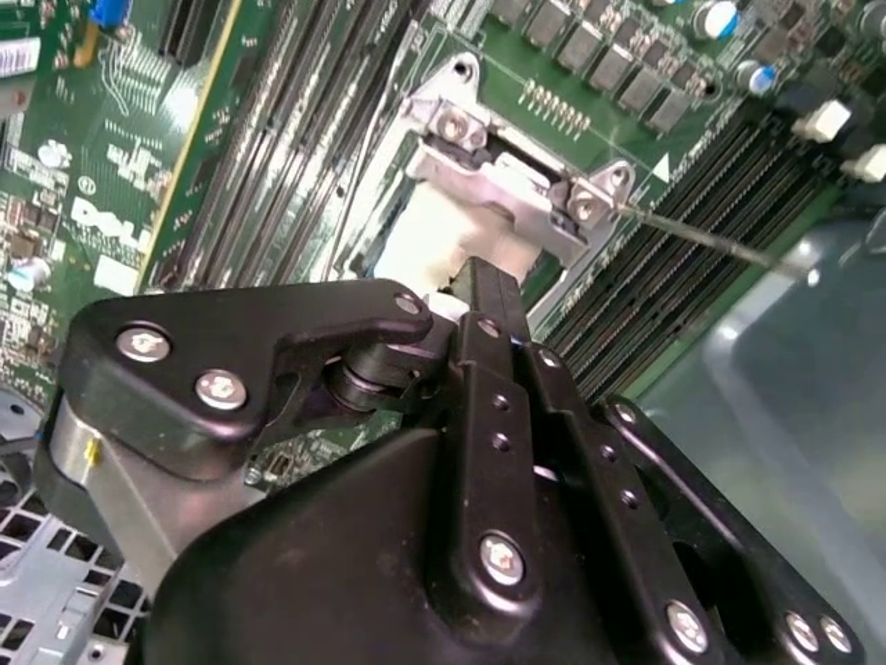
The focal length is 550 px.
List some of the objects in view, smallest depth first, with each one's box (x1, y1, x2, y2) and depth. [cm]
1. black memory slot: [159, 0, 222, 68]; 13.8 cm
2. white plastic connector: [793, 100, 851, 144]; 13.9 cm
3. cylindrical capacitor: [736, 61, 777, 96]; 14.2 cm
4. white plastic connector: [842, 144, 886, 183]; 14.4 cm
5. gray metal panel: [641, 223, 886, 664]; 15.9 cm
6. green motherboard: [0, 0, 886, 406]; 16.4 cm
7. thin metal rod: [321, 21, 418, 281]; 16.4 cm
8. cylindrical capacitor: [7, 258, 51, 294]; 18.0 cm
9. gray metal panel: [0, 387, 148, 665]; 22.7 cm

